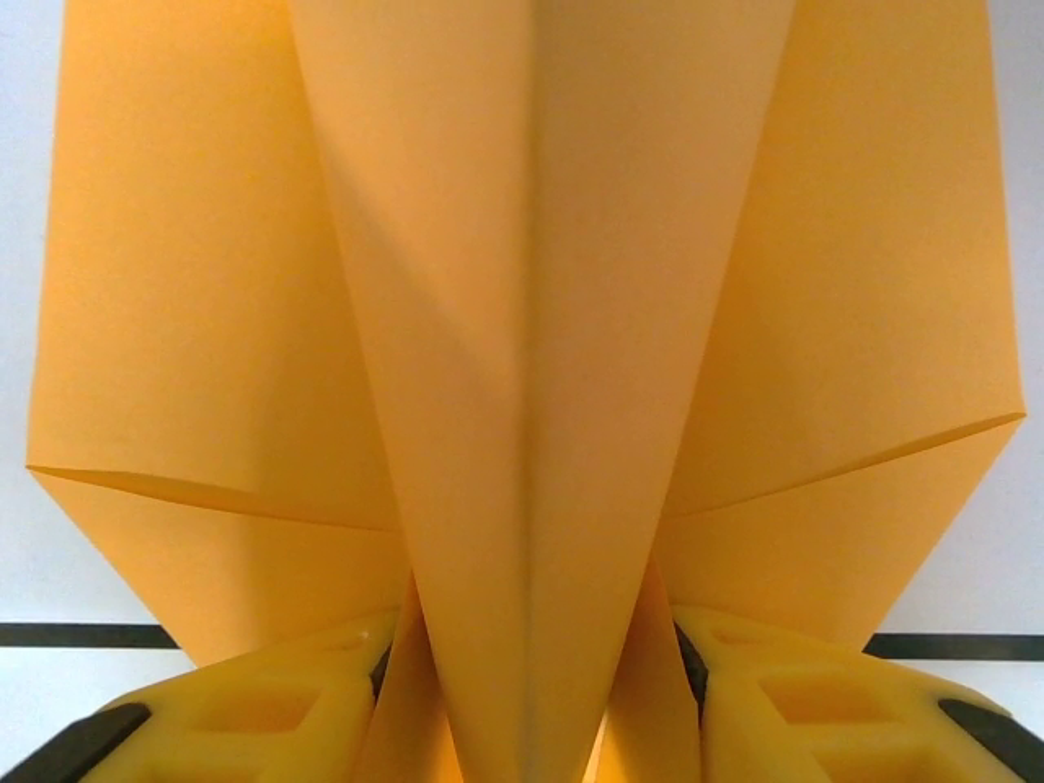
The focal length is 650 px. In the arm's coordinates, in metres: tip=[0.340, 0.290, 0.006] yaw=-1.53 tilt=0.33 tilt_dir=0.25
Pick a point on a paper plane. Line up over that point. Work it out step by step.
Paper plane: at (530, 376)
Going straight down, the gripper lands at: (535, 636)
Error right in the image: about 0.002 m
Error up in the image: about 0.041 m
Image right, in the arm's axes = (cos(yaw), sin(yaw)) = (cos(-1.53), sin(-1.53)) = (0.041, -0.999)
Image up, in the arm's axes = (-sin(yaw), cos(yaw)) = (0.999, 0.041)
Move = error right * image right + error up * image up = 0.002 * (0.041, -0.999) + 0.041 * (0.999, 0.041) = (0.041, 0.000) m
Goal = tip + move = (0.340, 0.290) + (0.041, 0.000) = (0.381, 0.290) m
Distance to move = sqrt(0.041^2 + 0.000^2) = 0.041 m
Lined up to begin with (within 0.02 m)? 0.041 >= 0.02, so no
